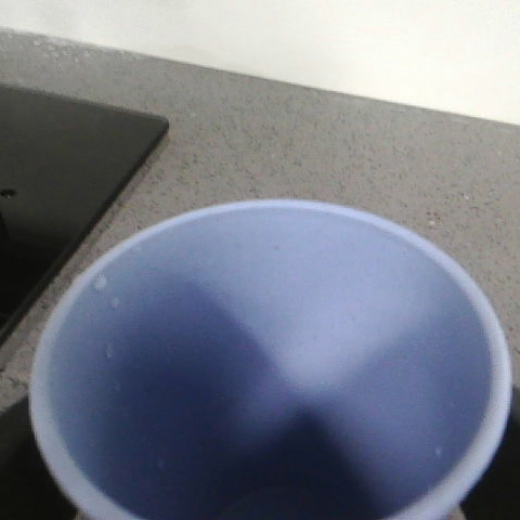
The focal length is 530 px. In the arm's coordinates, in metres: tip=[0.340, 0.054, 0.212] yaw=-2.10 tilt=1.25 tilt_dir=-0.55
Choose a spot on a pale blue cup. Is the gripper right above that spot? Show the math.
Pale blue cup: pixel (270, 358)
Spot straight below the gripper: (267, 495)
Offset right in the picture ≈ -0.001 m
Offset up in the picture ≈ 0.012 m
Picture right, in the arm's axes = (cos(yaw), sin(yaw)) = (cos(-2.10), sin(-2.10)) = (-0.505, -0.863)
Picture up, in the arm's axes = (-sin(yaw), cos(yaw)) = (0.863, -0.505)
Move = offset right · picture right + offset up · picture up = -0.001 · (-0.505, -0.863) + 0.012 · (0.863, -0.505) = (0.011, -0.005) m
New position = tip + move = (0.340, 0.054) + (0.011, -0.005) = (0.351, 0.049) m
Distance to move = √(0.011² + (-0.005)²) = 0.012 m
Lined up (within 0.02 m)? 0.012 < 0.02, so yes
